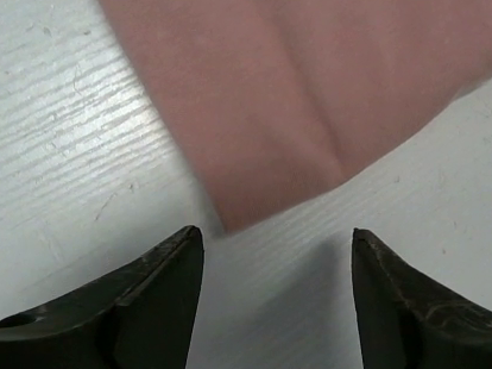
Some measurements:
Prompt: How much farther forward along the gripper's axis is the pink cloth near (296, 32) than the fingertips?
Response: 0.057 m

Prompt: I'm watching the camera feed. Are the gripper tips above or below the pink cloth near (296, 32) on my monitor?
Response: below

